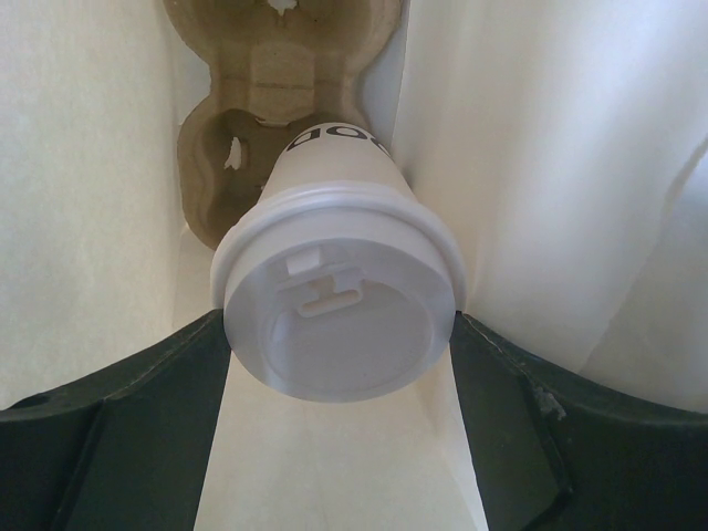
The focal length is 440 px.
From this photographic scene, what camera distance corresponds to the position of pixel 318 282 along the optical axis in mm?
122

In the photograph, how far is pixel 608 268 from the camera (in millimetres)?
99

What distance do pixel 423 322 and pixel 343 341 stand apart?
0.083 ft

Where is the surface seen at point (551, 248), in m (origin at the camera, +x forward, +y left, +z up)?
(0.116, -0.055, 0.006)

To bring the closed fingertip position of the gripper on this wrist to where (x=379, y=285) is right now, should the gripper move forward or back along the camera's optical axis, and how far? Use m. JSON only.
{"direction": "back", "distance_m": 0.025}

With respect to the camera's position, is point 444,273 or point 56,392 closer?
point 56,392

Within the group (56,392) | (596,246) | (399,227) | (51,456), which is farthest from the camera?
(399,227)

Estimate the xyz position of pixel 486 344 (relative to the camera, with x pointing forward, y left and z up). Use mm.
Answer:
(113, -37, -19)

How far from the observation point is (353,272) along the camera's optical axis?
0.390ft

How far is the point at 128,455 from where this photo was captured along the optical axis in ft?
0.256

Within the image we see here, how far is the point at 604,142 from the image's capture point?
0.098m

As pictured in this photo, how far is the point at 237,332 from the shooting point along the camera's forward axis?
5.12 inches

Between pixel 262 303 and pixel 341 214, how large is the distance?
3.4 cm

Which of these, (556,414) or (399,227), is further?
(399,227)

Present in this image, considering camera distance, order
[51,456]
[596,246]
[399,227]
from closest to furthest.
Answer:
[51,456] < [596,246] < [399,227]

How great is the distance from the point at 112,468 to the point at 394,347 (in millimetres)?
87

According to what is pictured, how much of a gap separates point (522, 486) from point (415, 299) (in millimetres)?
55

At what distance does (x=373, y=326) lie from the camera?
13.4 cm

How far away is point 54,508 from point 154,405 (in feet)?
0.088

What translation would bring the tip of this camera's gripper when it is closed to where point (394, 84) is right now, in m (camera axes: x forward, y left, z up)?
(0.076, -0.027, 0.114)

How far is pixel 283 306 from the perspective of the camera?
0.125 m

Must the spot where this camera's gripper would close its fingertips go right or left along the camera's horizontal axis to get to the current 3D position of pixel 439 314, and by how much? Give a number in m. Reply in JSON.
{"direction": "right", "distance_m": 0.030}

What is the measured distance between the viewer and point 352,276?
0.392 ft

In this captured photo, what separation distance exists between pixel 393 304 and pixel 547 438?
0.059 metres

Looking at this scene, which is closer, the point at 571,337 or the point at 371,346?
the point at 571,337

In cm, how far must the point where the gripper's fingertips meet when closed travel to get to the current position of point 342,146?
6.8

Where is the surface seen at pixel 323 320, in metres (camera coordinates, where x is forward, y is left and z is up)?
(0.131, 0.007, -0.015)
